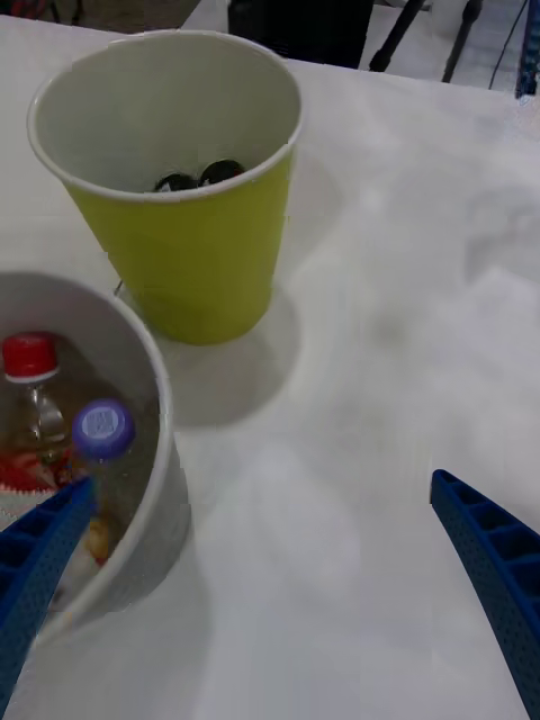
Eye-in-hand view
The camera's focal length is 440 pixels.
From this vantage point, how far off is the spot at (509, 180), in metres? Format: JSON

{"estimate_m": 0.617}

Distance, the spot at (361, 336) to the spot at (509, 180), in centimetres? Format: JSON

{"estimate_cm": 34.8}

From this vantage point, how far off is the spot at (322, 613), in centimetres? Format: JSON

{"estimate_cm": 36.7}

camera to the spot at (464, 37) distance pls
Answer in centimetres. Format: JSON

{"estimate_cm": 146.6}

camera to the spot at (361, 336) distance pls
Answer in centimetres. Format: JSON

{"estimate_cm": 49.7}

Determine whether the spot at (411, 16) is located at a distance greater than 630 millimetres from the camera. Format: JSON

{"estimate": true}

